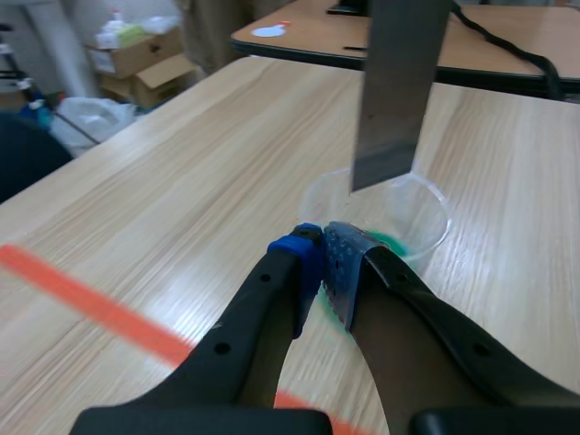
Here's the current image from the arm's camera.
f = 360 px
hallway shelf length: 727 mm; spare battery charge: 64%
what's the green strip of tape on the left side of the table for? the tape there is actually orange-red, not green, and the photo doesn't show what it's for.
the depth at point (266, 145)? Around 44.7 centimeters
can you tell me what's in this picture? a robot gripper with dark fingers and blue on one tip is in front of a clear plastic cup on a light wood table, with a strip of orange-red tape on the table and some boxes and bags in the background.
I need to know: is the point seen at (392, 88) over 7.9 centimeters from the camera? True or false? True
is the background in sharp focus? no, the stuff in the background looks blurry.
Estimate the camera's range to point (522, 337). Around 24.8 centimeters
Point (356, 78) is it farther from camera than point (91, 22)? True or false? False
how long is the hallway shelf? the hallway shelf is 727 mm long.
